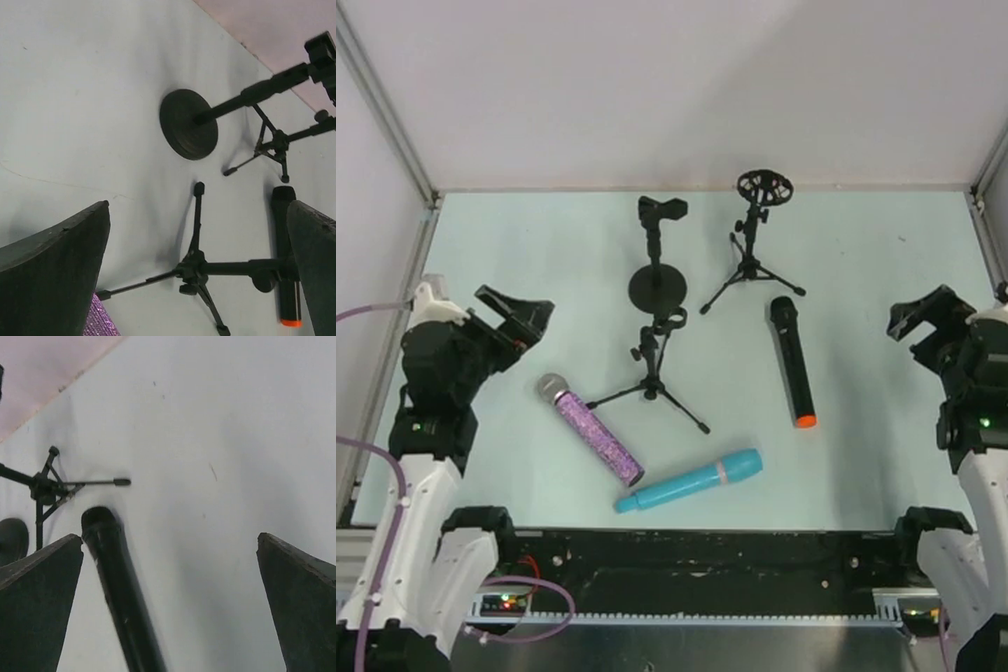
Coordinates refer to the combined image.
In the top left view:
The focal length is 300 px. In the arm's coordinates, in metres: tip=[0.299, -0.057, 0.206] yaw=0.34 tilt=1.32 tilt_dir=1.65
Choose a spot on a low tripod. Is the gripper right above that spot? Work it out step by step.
Low tripod: at (196, 266)
Where the gripper would land: (51, 240)
Error right in the picture ≈ 0.150 m
Error up in the picture ≈ -0.022 m
Picture right, in the arm's axes = (cos(yaw), sin(yaw)) = (cos(0.34), sin(0.34)) = (0.943, 0.333)
Picture up, in the arm's axes = (-sin(yaw), cos(yaw)) = (-0.333, 0.943)
Move = error right × picture right + error up × picture up = 0.150 × (0.943, 0.333) + (-0.022) × (-0.333, 0.943) = (0.149, 0.029) m
New position = tip + move = (0.299, -0.057) + (0.149, 0.029) = (0.448, -0.028) m
Distance to move = √(0.149² + 0.029²) = 0.152 m
Lined up (within 0.02 m)? 0.152 ≥ 0.02, so no
